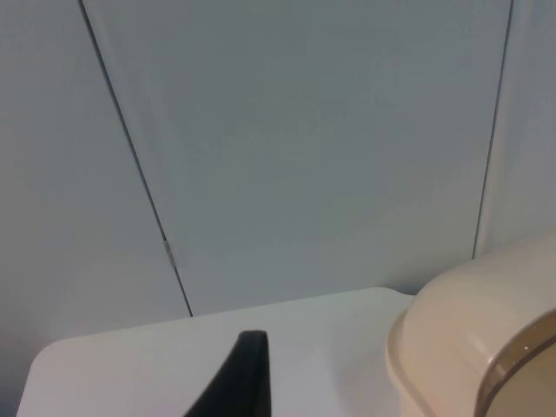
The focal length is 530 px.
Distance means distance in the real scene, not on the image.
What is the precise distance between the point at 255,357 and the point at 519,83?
0.562 metres

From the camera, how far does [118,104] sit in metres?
0.530

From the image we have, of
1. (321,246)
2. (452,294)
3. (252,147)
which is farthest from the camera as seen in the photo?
(321,246)

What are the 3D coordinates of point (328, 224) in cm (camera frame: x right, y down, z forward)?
(5.9, 0.8, 66.5)

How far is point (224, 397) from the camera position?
88 mm

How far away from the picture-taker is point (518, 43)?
0.542 m

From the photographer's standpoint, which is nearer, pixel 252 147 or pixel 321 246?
pixel 252 147

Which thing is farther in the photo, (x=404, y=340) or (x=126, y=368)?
(x=126, y=368)

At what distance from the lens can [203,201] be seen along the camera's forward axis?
619mm

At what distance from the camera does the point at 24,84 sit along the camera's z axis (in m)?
0.507

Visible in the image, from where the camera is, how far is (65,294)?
0.684m

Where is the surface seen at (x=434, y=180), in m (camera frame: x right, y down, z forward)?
(0.184, -0.045, 0.641)

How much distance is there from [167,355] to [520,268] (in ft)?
1.484

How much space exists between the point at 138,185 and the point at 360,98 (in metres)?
0.260

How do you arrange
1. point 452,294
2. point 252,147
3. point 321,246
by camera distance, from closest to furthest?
point 452,294 → point 252,147 → point 321,246

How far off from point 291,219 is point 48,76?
306 mm

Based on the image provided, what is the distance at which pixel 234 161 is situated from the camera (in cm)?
58.9

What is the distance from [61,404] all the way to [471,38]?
2.043 feet

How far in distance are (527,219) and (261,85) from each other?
0.400 m

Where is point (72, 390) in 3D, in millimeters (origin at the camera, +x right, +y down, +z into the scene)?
(-260, 215, 670)

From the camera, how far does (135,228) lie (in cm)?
63.1

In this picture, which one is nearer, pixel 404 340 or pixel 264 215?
pixel 404 340

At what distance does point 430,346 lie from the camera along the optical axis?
0.462 metres
